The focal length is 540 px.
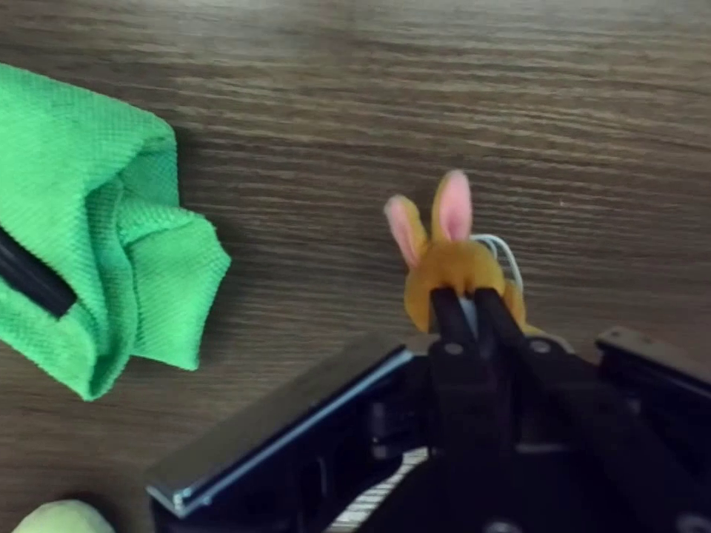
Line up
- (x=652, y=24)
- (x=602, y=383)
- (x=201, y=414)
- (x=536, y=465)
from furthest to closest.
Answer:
1. (x=201, y=414)
2. (x=652, y=24)
3. (x=602, y=383)
4. (x=536, y=465)

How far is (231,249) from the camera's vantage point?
216mm

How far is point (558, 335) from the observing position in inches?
8.64

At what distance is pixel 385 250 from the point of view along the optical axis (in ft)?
0.698

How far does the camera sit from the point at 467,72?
0.192 meters

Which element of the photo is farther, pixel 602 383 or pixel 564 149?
pixel 564 149

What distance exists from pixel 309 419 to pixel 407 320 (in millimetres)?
127

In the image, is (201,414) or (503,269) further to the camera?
(201,414)

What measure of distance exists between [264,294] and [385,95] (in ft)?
0.294

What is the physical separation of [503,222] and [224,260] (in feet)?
0.348

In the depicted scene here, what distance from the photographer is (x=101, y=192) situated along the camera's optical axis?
0.189 meters

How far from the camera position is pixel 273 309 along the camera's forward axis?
0.723ft

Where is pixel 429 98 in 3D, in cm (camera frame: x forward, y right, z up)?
(19.5, 2.7, 6.1)

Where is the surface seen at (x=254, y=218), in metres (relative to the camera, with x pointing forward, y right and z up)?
(0.211, -0.039, 0.019)

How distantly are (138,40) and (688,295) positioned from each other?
22.8 centimetres

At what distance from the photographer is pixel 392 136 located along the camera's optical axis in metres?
0.199

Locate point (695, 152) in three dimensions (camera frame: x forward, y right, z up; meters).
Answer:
(0.196, 0.126, 0.042)

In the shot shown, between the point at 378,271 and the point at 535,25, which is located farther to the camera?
the point at 378,271

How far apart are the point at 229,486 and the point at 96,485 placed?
200mm

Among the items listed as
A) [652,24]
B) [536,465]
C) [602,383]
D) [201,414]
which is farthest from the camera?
[201,414]

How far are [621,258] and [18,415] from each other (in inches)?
10.22

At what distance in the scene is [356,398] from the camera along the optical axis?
10.7 centimetres

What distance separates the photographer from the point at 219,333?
8.89 inches
